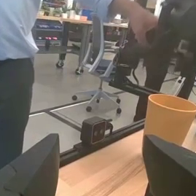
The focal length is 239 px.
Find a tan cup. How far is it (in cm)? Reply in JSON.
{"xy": [170, 119], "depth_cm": 38.8}
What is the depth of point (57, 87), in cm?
356.2
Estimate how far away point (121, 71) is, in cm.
89.9
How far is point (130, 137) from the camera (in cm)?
54.6
